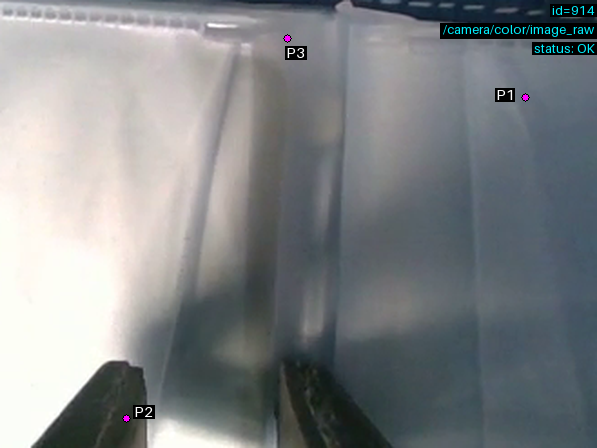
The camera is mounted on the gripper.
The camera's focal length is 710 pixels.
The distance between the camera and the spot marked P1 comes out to 0.070 metres.
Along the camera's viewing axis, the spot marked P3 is 0.076 metres out.
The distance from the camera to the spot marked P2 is 0.082 metres.
